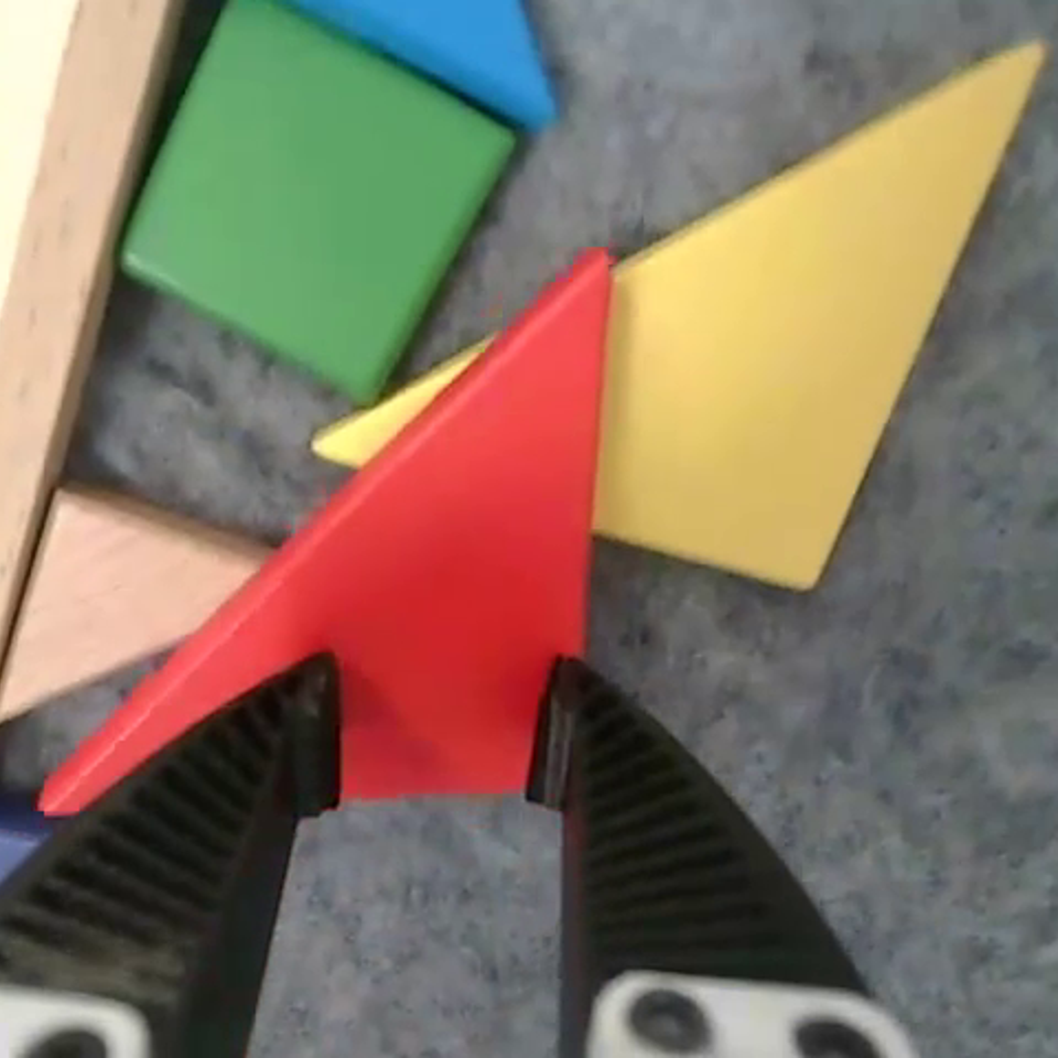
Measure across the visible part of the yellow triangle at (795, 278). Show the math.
True span ≈ 3.3 cm
Edges: (686, 231), (925, 334)
Apparent span = √((925 − 686)² + (334 − 231)²) = 260 px
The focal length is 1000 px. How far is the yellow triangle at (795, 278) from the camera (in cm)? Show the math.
Depth = focal length × true span / apparent span = 1000 × 3.3 / 260 = 12.7 cm
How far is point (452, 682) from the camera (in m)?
0.13
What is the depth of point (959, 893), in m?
0.15
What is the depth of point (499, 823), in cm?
14.9
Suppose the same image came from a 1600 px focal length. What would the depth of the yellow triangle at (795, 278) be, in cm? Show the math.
Depth = focal length × true span / apparent span = 1600 × 3.3 / 260 = 20.3 cm
